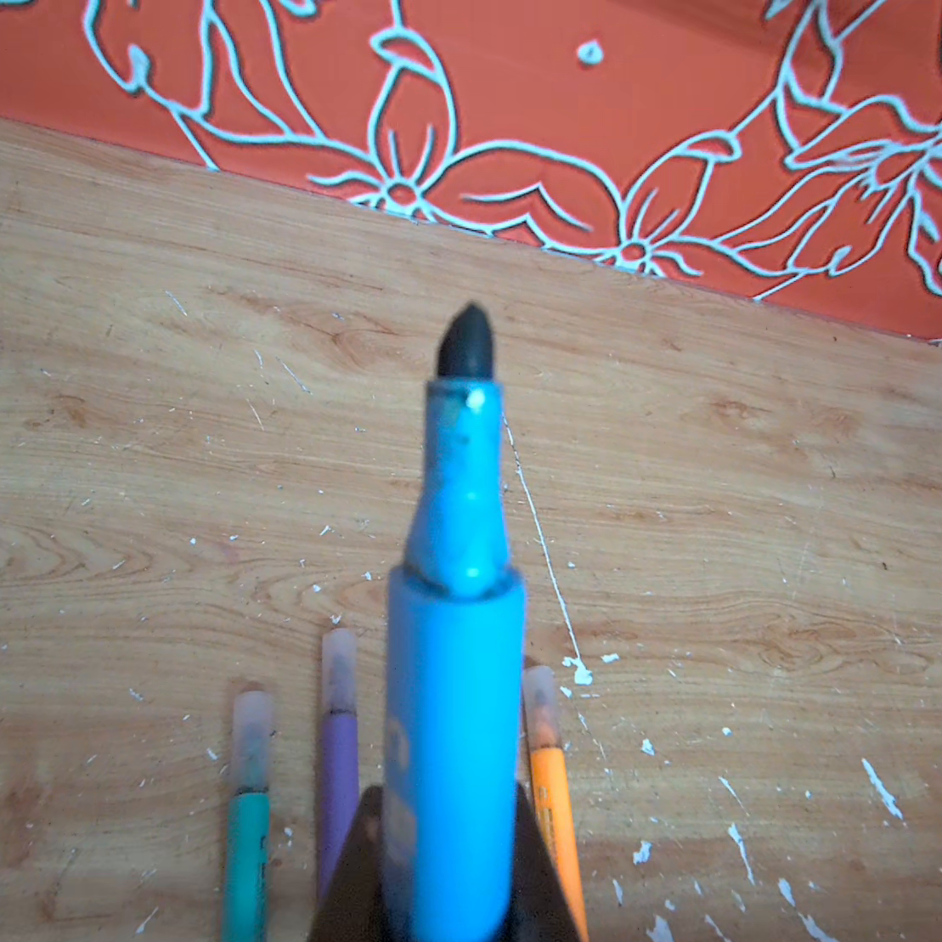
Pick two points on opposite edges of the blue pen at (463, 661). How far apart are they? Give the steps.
True span ≈ 1.4 cm
Endpoints: (386, 660), (521, 663)
Span in pixels = √((521 − 386)² + (663 − 660)²) = 135 px
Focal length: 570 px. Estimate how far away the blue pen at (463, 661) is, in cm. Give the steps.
Distance from the camera = focal length × true span / span in pixels = 570 × 1.4 / 135 = 5.9 cm
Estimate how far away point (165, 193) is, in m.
0.422
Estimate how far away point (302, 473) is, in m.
0.319
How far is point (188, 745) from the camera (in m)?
0.233
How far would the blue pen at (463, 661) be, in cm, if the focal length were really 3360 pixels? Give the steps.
Distance from the camera = focal length × true span / span in pixels = 3360 × 1.4 / 135 = 34.8 cm
